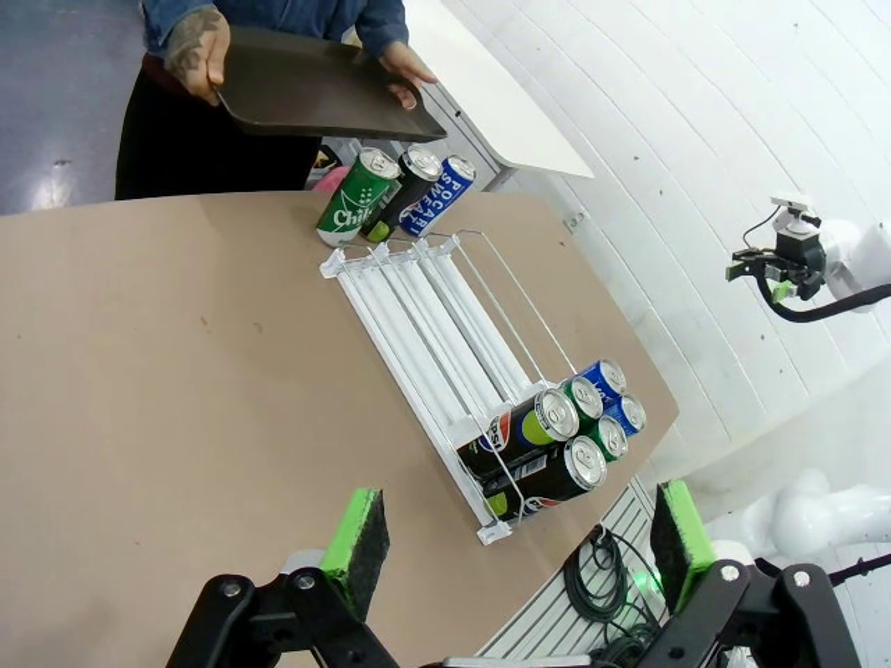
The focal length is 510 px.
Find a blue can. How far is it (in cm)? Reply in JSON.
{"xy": [604, 372], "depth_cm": 59.8}
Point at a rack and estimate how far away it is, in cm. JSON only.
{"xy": [460, 375], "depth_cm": 63.6}
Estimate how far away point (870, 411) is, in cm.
136.4
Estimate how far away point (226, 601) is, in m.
0.09
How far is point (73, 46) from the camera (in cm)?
153.7
